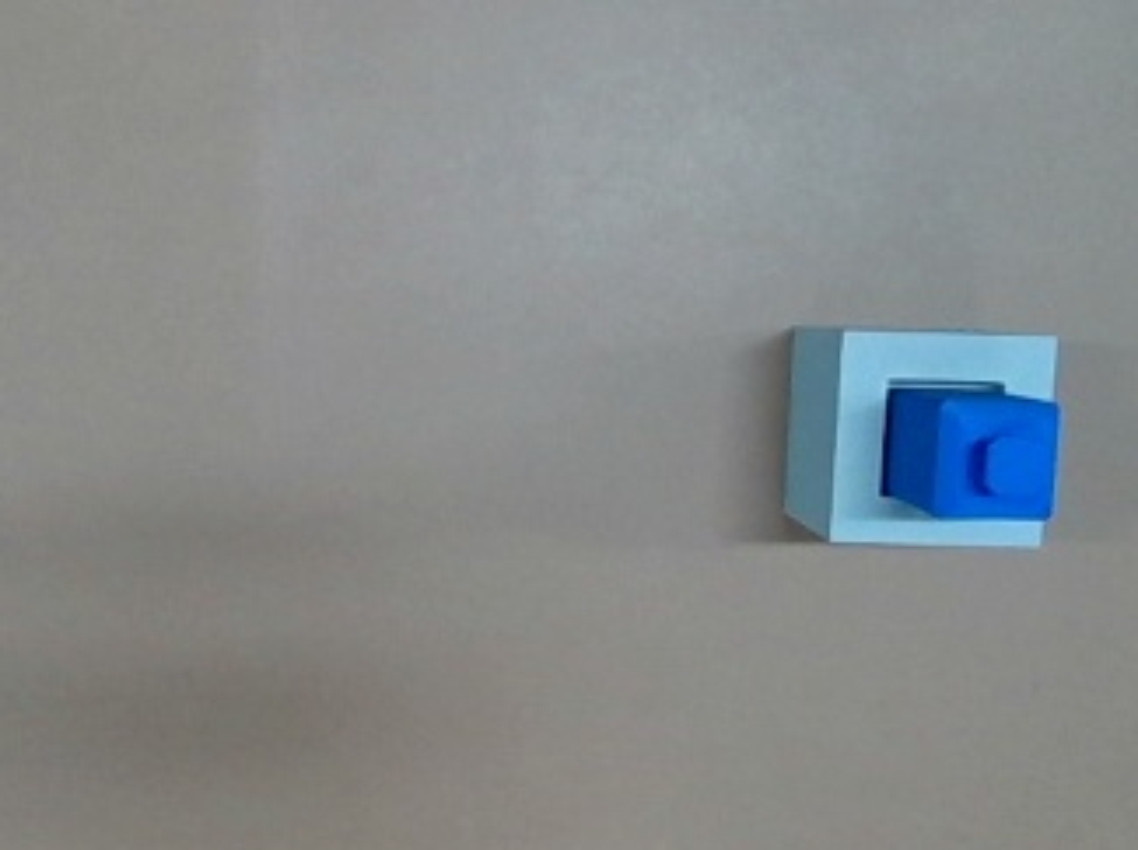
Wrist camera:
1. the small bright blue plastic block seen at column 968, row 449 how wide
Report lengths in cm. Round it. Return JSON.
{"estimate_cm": 5}
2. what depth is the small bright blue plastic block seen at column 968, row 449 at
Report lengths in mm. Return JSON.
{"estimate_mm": 509}
